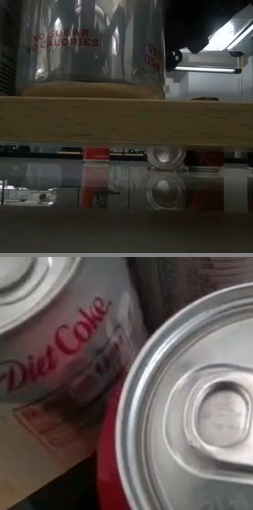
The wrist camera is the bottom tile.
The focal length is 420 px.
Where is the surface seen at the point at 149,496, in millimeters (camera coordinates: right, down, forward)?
(4, 18, 67)

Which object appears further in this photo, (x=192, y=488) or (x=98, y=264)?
(x=98, y=264)

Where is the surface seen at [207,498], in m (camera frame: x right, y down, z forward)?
(0.013, 0.018, 0.065)

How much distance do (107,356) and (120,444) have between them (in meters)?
0.03

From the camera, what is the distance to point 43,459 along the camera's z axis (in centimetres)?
11.2

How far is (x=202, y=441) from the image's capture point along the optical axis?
68 millimetres

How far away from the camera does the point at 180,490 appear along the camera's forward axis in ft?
0.22

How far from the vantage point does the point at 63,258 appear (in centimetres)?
9.1

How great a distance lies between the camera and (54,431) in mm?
104

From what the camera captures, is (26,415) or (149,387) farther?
(26,415)

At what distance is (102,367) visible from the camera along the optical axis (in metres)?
0.10

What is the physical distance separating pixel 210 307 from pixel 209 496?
3.5 cm

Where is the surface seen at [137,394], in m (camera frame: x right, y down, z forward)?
(0.002, 0.002, 0.075)

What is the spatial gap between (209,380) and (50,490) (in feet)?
0.12

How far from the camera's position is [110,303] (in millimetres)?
96

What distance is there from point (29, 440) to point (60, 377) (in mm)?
20

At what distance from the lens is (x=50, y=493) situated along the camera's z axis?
0.08 m

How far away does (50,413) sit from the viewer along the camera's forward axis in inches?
3.88
